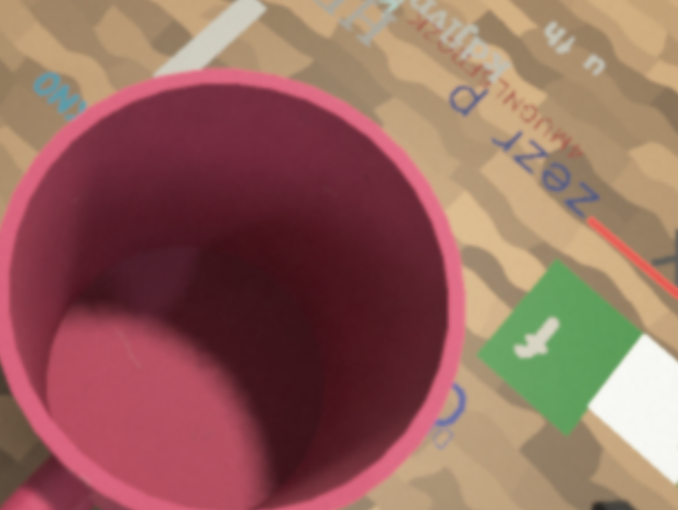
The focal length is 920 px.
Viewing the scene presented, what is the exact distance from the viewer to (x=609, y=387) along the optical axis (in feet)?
0.93

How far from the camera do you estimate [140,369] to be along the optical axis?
248 mm

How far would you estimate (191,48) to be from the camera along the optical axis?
0.937 feet

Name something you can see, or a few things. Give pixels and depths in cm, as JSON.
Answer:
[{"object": "mug", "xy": [212, 320], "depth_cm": 25.7}]

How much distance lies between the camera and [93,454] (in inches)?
9.38

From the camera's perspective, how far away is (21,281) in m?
0.17

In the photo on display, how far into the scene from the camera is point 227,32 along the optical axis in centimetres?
29.0
